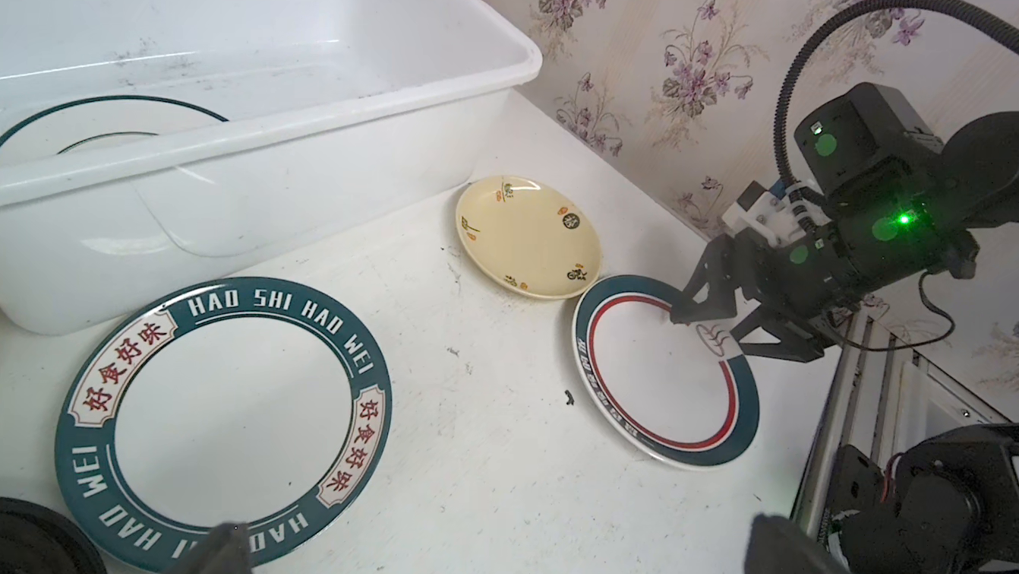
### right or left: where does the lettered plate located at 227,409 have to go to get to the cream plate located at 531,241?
Right.

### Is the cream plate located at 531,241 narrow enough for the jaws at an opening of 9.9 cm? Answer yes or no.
No.

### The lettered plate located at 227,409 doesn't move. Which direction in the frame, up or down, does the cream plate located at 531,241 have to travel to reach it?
Down.

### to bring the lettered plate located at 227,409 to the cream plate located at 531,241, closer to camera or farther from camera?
Farther.

